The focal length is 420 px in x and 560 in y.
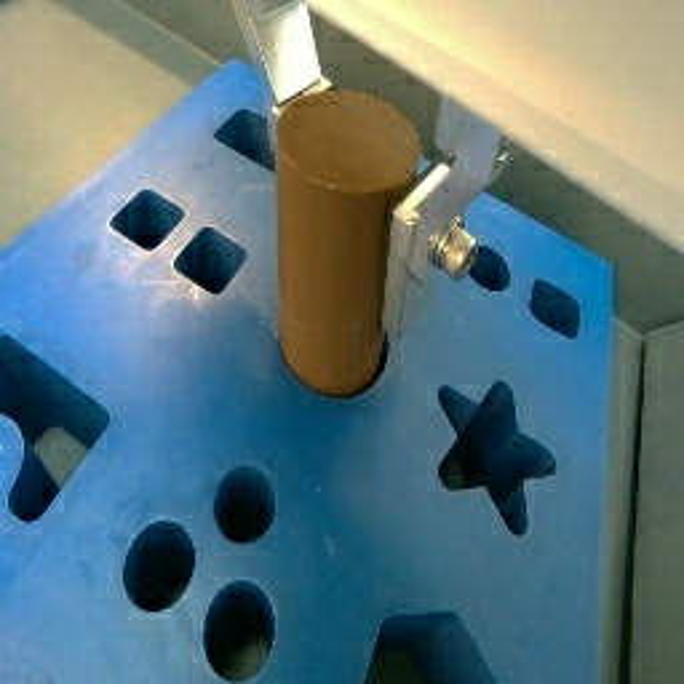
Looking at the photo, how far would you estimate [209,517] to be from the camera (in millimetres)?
122

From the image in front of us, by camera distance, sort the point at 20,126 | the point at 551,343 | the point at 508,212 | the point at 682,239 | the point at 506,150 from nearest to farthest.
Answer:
the point at 682,239 → the point at 506,150 → the point at 551,343 → the point at 508,212 → the point at 20,126

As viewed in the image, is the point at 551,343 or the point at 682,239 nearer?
the point at 682,239

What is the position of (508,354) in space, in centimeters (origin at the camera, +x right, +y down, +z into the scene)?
(7.1, 0.4, 17.0)

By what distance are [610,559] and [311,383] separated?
0.512 ft

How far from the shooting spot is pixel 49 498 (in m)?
0.141

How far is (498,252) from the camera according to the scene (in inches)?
7.98

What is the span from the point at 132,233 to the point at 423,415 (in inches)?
5.62

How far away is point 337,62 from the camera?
294mm

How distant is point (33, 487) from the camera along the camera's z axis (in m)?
0.134

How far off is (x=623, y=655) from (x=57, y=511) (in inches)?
8.47

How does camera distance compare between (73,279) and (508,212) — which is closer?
(73,279)

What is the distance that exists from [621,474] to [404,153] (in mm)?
186

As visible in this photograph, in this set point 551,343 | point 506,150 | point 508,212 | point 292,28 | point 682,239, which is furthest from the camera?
point 508,212

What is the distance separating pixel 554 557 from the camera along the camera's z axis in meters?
0.132

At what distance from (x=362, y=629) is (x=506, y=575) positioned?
47 mm

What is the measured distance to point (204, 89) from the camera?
227 millimetres

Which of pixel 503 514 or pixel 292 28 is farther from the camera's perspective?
pixel 503 514

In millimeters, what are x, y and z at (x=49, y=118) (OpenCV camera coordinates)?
(-190, -112, 276)

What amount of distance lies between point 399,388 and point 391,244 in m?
0.056

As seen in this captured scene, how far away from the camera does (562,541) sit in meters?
0.135

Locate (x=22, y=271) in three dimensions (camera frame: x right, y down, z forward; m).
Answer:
(-0.118, -0.020, 0.156)

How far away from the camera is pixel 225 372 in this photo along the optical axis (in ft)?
0.481
